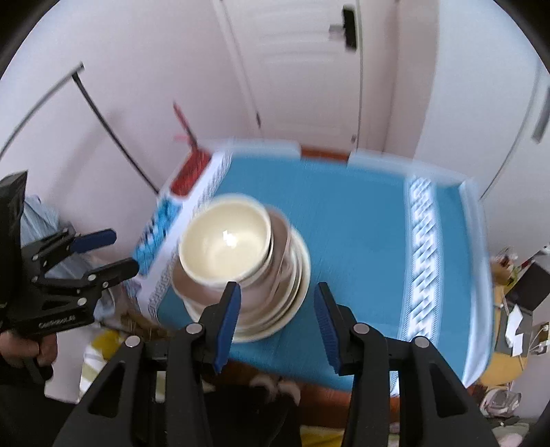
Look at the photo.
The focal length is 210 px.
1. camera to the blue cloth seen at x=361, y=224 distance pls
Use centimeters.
31.5 cm.
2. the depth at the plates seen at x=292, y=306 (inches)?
9.5 in.
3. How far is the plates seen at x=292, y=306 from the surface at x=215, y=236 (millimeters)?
124 mm.
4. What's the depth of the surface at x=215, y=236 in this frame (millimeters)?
250 mm.
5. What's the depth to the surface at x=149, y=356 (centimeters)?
6.2 cm.
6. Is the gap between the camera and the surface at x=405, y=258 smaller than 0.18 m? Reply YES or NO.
NO.
